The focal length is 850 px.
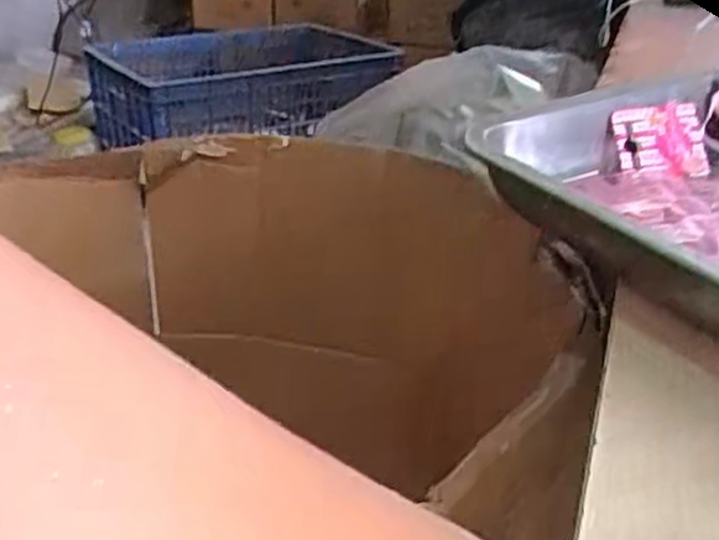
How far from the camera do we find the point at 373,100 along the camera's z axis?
207.9 cm

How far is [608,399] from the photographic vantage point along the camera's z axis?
34.2 cm

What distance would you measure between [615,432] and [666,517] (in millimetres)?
45

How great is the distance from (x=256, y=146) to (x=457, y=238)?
30.5 centimetres

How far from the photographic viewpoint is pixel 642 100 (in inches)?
21.02

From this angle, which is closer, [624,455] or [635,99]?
[624,455]

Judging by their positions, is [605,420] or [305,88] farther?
[305,88]

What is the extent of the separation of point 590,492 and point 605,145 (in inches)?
11.17

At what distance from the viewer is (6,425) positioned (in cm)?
16.2

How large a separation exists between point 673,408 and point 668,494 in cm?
5.5

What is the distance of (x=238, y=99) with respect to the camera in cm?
287.3

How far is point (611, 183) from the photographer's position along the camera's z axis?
0.494 metres

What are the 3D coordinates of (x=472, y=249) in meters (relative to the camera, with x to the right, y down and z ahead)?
(0.144, -0.026, 1.095)

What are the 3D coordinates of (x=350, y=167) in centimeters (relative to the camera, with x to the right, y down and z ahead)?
(-1.0, -11.8, 98.4)

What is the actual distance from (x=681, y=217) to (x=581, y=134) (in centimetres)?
9.2

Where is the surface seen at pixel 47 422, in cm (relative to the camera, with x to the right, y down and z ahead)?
(-6.0, 2.9, 16.2)

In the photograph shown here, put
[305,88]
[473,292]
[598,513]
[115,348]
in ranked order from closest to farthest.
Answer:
1. [115,348]
2. [598,513]
3. [473,292]
4. [305,88]

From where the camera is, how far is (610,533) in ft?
0.912

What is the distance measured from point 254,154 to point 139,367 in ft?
2.546

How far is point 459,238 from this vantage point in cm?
108.5

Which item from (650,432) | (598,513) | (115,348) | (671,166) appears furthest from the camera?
(671,166)

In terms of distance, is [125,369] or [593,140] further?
[593,140]

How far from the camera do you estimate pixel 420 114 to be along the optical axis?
1.852 meters
